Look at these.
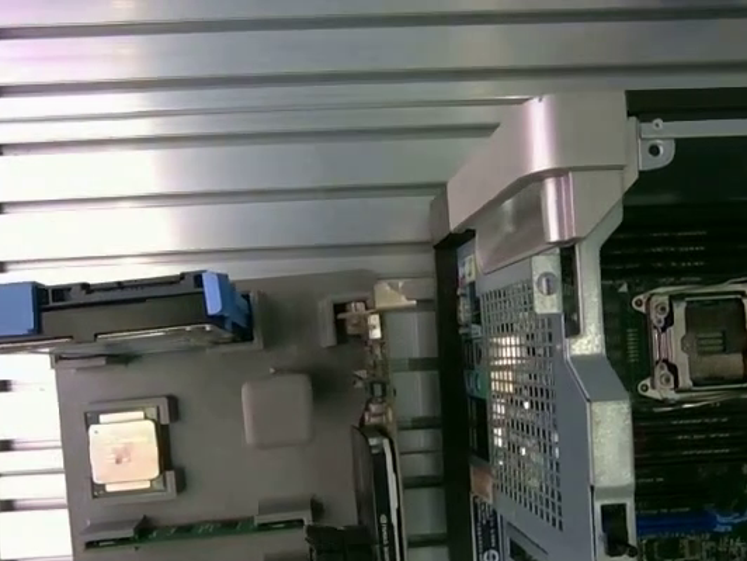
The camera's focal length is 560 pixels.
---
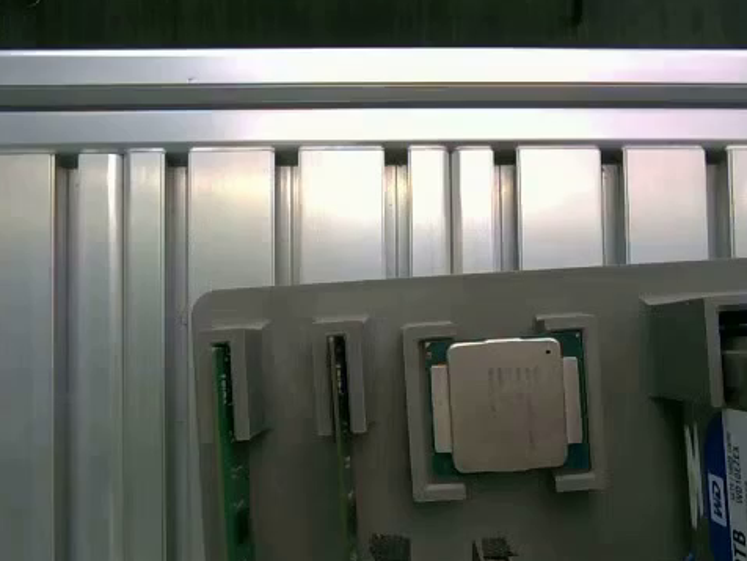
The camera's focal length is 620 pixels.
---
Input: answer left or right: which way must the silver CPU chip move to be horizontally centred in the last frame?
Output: left
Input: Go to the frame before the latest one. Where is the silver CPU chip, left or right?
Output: left
